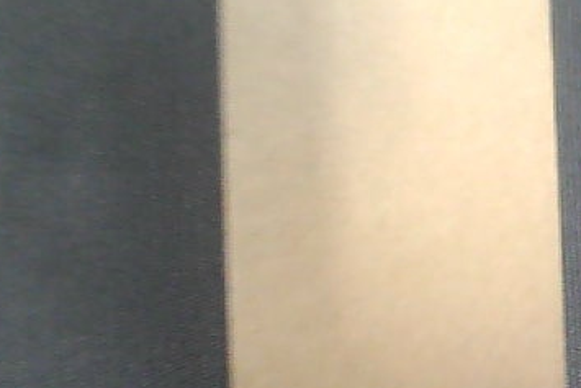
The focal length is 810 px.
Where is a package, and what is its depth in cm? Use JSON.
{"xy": [390, 243], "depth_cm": 12.2}
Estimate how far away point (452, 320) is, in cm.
12.2
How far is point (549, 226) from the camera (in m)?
0.125
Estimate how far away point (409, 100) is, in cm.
12.5
